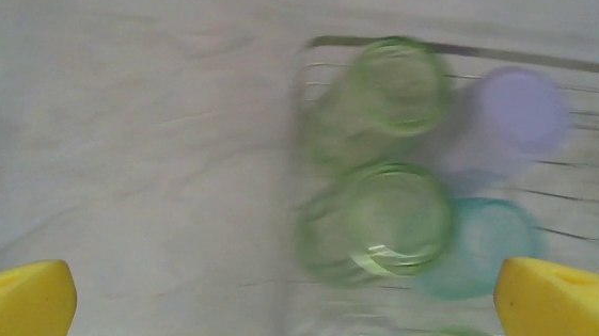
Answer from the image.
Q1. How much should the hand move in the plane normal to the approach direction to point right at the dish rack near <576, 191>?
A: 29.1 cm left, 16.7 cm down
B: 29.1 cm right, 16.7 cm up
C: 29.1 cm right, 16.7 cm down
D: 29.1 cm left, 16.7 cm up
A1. C: 29.1 cm right, 16.7 cm down

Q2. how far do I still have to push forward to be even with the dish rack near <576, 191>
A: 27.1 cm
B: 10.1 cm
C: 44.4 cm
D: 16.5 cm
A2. A: 27.1 cm

